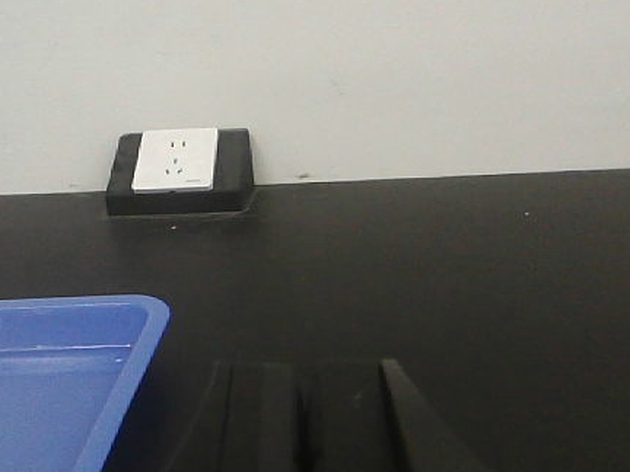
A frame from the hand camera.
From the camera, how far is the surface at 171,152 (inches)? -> Looks like 30.7 in.
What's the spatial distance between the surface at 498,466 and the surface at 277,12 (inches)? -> 21.6 in
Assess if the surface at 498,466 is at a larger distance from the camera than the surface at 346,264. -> no
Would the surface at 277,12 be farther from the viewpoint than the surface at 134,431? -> yes
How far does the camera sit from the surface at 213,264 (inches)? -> Approximately 24.5 in.
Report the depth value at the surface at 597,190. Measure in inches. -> It's about 28.1 in away.
